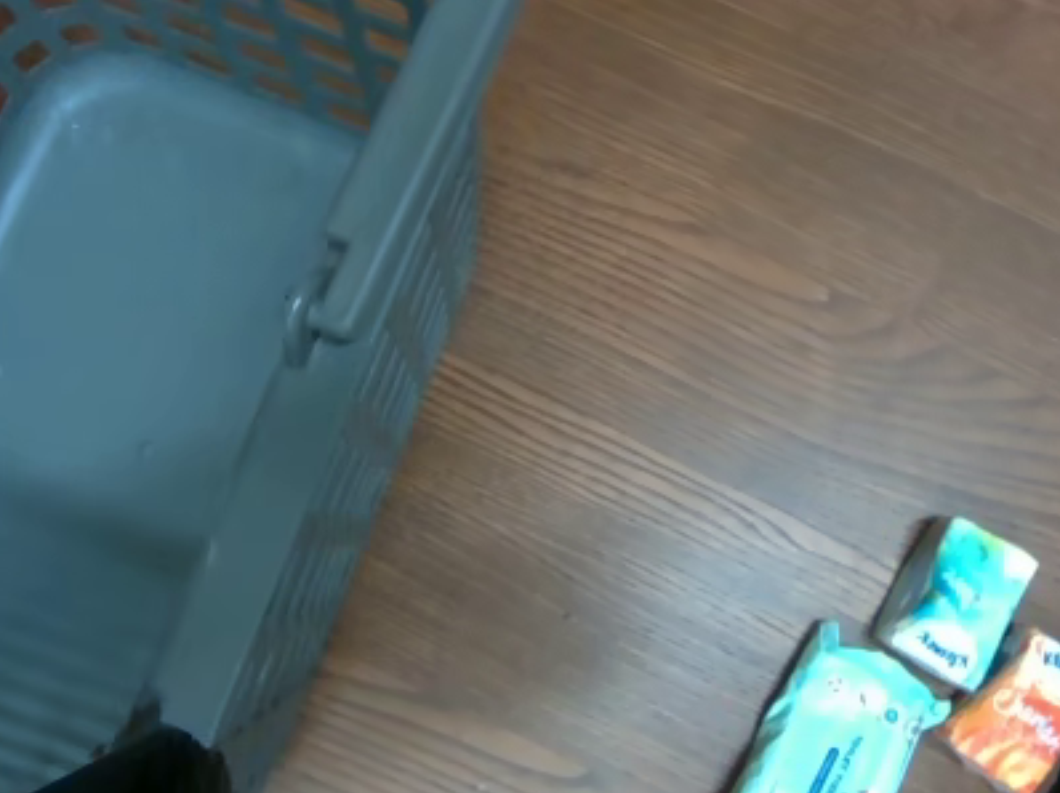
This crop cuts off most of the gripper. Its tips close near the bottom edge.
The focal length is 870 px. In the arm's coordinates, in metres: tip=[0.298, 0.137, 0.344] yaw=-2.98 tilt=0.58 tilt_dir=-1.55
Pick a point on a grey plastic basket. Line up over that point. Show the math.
Grey plastic basket: pixel (126, 195)
Where the gripper would land: (566, 625)
Error right in the image ≈ -0.221 m
Error up in the image ≈ 0.210 m
Image right, in the arm's axes = (cos(yaw), sin(yaw)) = (cos(-2.98), sin(-2.98)) = (-0.987, -0.161)
Image up, in the arm's axes = (-sin(yaw), cos(yaw)) = (0.161, -0.987)
Move = error right × image right + error up × image up = -0.221 × (-0.987, -0.161) + 0.210 × (0.161, -0.987) = (0.252, -0.172) m
New position = tip + move = (0.298, 0.137) + (0.252, -0.172) = (0.550, -0.035) m
Distance to move = √(0.252² + (-0.172)²) = 0.305 m
Lined up to begin with (within 0.02 m)? 0.305 ≥ 0.02, so no
